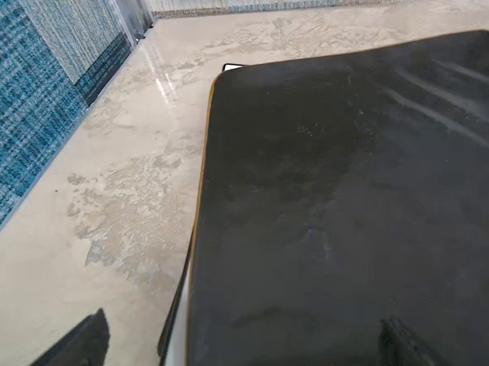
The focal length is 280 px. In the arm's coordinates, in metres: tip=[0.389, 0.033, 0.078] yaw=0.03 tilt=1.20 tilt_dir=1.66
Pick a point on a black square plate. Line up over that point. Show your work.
Black square plate: at (397, 213)
Where the gripper would land: (245, 345)
Error right in the image ≈ 0.071 m
Error up in the image ≈ 0.047 m
Image right, in the arm's axes = (cos(yaw), sin(yaw)) = (cos(0.03), sin(0.03)) = (1.000, 0.030)
Image up, in the arm's axes = (-sin(yaw), cos(yaw)) = (-0.030, 1.000)
Move = error right · image right + error up · image up = 0.071 · (1.000, 0.030) + 0.047 · (-0.030, 1.000) = (0.070, 0.049) m
Target = tip + move = (0.389, 0.033) + (0.070, 0.049) = (0.459, 0.082) m
Length of the move = √(0.070² + 0.049²) = 0.085 m
Lined up before moving (within 0.02 m)? 0.085 ≥ 0.02, so no
